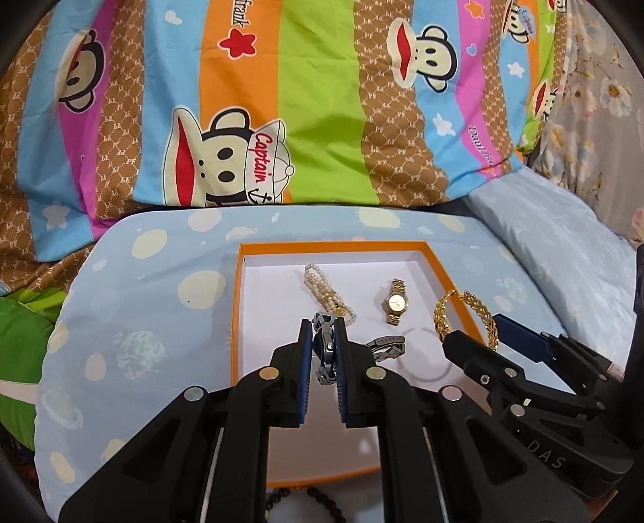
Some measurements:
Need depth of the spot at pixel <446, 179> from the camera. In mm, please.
387 millimetres
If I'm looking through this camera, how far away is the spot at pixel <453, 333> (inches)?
4.8 inches
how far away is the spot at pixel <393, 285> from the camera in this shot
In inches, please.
9.5 inches
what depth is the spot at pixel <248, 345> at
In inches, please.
7.5 inches
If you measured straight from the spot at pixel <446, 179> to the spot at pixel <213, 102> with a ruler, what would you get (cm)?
41.1 centimetres
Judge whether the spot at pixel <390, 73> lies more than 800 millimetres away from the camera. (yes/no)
no
